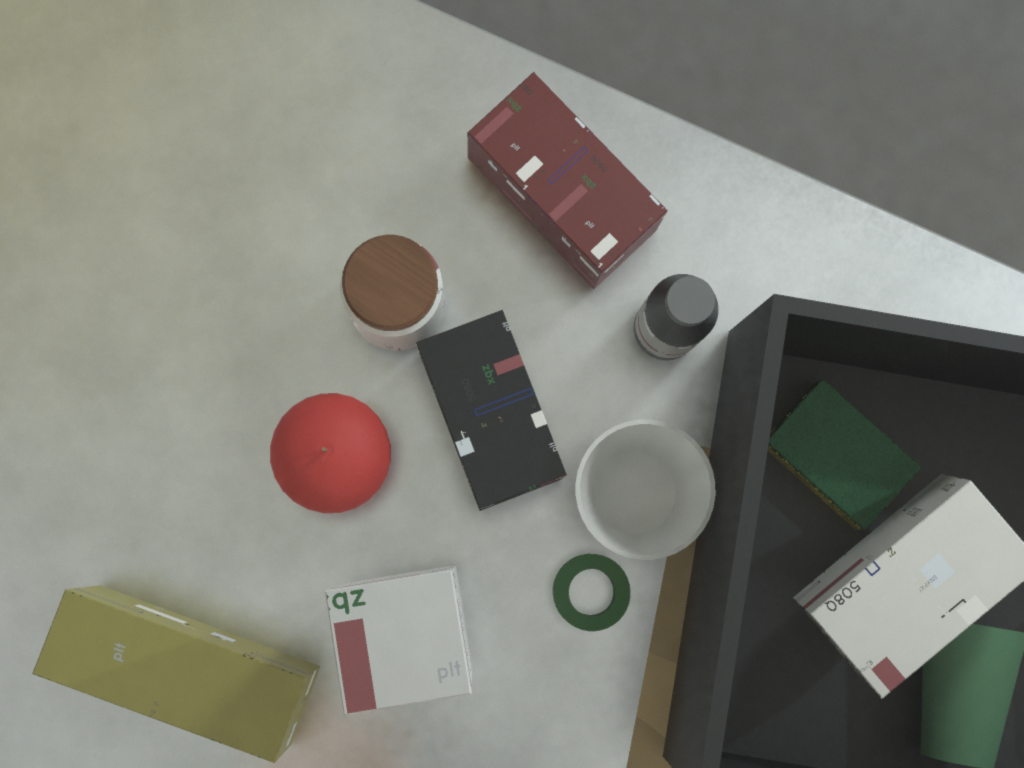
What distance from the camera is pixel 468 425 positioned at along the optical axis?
1021mm

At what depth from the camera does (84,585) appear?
3.543 ft

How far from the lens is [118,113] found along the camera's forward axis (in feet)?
3.65

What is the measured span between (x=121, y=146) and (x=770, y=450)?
1.661ft

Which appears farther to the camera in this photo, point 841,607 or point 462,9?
point 462,9

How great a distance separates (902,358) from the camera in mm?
1033

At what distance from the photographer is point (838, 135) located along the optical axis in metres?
1.69

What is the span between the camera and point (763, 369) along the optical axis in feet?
3.06

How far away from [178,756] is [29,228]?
1.259ft

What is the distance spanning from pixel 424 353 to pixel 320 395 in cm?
7.9

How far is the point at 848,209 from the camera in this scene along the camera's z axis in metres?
1.12

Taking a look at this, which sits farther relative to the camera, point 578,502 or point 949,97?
point 949,97

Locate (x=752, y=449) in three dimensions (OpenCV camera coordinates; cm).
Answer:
(14.3, 3.9, 92.8)

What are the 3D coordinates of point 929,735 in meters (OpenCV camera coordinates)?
(0.277, 0.233, 1.036)

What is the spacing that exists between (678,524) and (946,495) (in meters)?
0.18

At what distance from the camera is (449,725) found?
1.08m

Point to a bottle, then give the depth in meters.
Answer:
[676, 317], 0.977 meters

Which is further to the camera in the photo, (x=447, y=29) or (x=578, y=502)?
(x=447, y=29)
